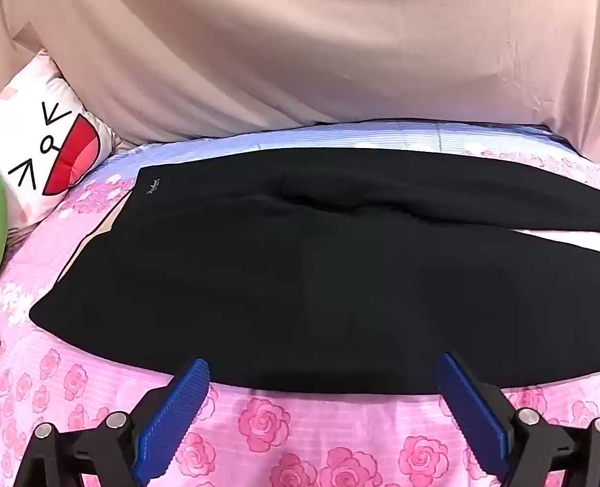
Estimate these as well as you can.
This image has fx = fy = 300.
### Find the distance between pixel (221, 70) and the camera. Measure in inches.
16.3in.

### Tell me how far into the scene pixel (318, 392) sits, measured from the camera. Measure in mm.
176mm.

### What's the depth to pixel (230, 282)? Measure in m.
0.250m.

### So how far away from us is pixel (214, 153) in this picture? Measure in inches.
19.6in.

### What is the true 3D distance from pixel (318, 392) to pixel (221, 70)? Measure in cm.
46.8cm.

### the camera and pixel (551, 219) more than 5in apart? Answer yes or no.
Yes.

